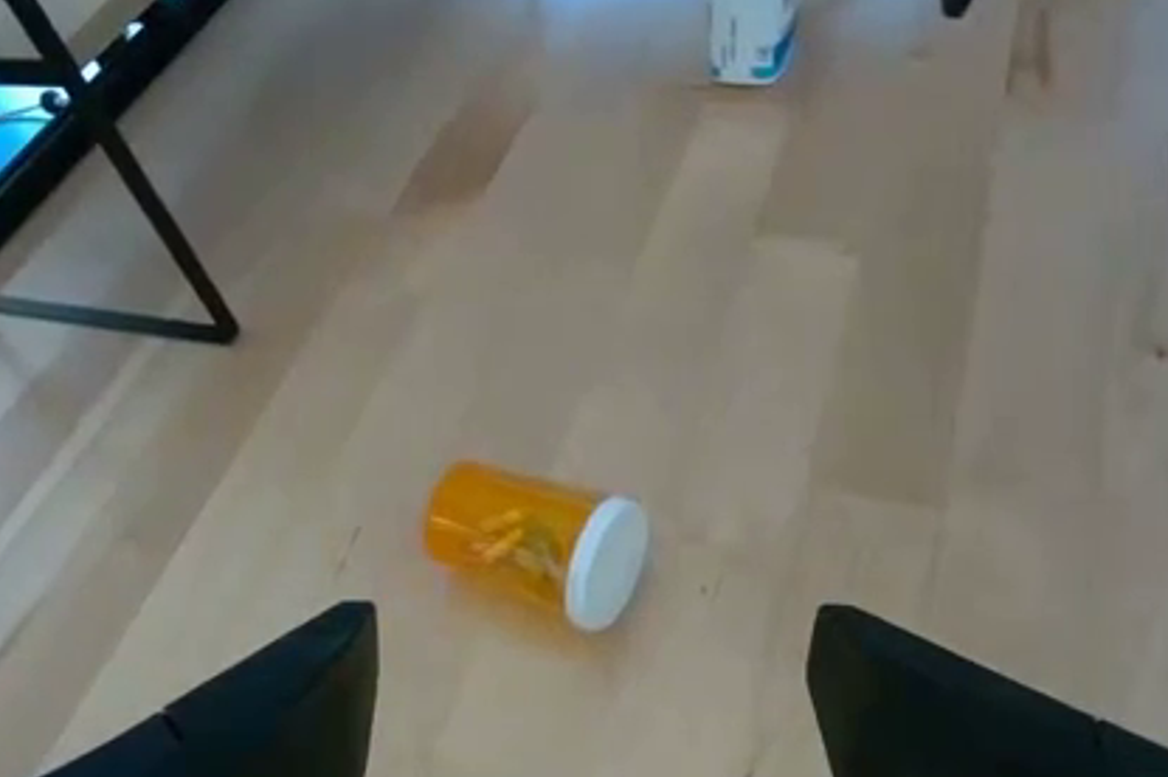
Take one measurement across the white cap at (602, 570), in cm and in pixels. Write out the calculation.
True size ≈ 4.5 cm
Edges: (580, 628), (631, 500)
Size in the image = √((631 - 580)² + (628 - 500)²) = 138 px
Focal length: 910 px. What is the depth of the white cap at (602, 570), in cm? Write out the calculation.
Distance from the camera = focal length · true size / size in the image = 910 · 4.5 / 138 = 29.7 cm
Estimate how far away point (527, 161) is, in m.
0.479
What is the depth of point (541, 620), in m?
0.323
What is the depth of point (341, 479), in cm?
38.0
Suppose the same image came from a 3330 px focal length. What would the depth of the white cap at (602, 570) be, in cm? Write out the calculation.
Distance from the camera = focal length · true size / size in the image = 3330 · 4.5 / 138 = 108.6 cm
